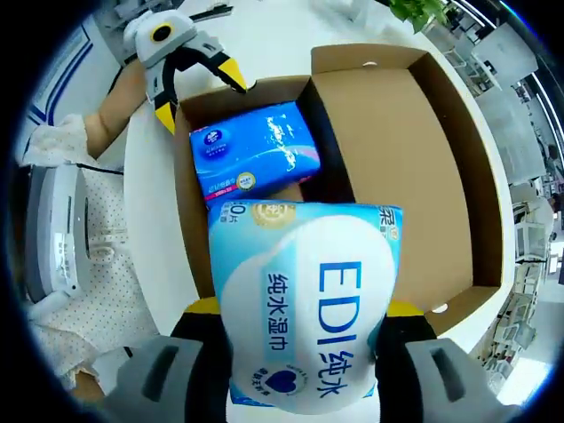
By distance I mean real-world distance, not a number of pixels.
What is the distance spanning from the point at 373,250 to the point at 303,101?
207mm

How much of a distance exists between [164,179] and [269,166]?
6.63 inches

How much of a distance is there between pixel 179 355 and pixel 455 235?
243 millimetres

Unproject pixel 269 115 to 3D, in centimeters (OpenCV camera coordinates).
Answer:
(-1.6, -10.9, 19.4)

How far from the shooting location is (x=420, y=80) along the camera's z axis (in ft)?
0.467

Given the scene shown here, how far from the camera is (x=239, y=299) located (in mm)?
63

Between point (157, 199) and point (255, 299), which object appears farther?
point (157, 199)

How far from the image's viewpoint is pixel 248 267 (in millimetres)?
64

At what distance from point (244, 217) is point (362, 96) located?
18.3 cm

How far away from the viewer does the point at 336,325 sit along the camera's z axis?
0.063m

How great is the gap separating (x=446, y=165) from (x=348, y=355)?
0.672ft

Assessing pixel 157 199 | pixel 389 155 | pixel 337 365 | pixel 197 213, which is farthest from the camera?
pixel 157 199

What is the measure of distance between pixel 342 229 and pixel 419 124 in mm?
182

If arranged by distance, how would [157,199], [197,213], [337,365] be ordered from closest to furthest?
[337,365]
[197,213]
[157,199]

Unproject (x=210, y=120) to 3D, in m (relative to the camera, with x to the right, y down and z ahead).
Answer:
(-0.091, -0.113, 0.202)

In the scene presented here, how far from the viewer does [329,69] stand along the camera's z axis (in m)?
0.162

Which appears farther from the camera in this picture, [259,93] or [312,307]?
[259,93]

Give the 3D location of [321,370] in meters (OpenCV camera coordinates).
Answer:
(0.016, 0.070, 0.059)

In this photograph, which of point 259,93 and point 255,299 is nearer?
point 255,299

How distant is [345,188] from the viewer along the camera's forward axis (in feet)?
0.549

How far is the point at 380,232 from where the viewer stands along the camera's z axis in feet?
0.219

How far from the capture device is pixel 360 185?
0.508 feet

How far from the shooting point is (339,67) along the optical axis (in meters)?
0.158
